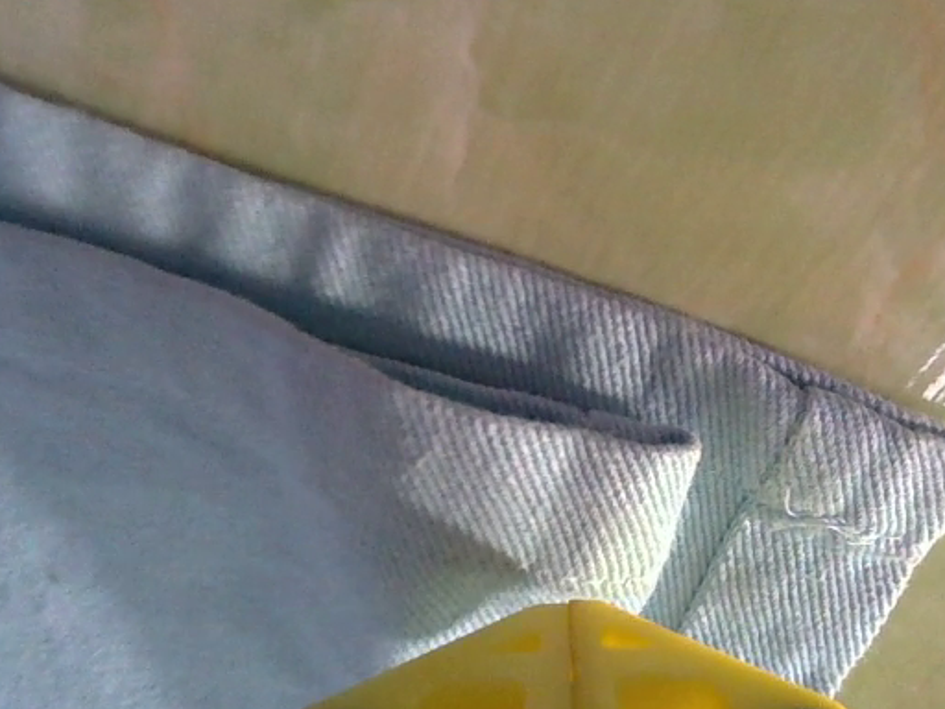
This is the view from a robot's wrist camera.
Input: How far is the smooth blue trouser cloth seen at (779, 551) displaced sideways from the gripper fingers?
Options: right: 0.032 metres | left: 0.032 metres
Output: right: 0.032 metres
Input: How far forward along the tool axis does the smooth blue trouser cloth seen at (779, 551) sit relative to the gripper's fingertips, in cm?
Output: 1.7 centimetres.
